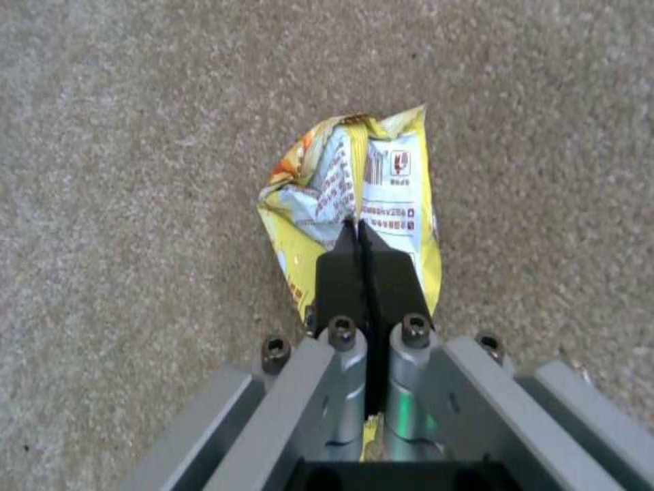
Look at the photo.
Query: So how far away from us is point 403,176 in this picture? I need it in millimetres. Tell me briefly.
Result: From the lens, point 403,176 is about 137 millimetres away.
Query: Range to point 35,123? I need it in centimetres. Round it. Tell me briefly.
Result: The z-distance from the camera to point 35,123 is 21 centimetres.
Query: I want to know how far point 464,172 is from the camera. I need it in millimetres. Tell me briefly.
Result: Looking through the camera, point 464,172 is about 138 millimetres away.
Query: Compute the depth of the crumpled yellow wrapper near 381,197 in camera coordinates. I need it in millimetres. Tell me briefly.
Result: The depth of the crumpled yellow wrapper near 381,197 is 137 millimetres.
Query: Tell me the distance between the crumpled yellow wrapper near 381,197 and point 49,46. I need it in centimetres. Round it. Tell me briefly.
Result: The distance from the crumpled yellow wrapper near 381,197 to point 49,46 is 23 centimetres.
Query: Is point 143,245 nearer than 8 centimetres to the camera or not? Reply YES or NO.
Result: NO
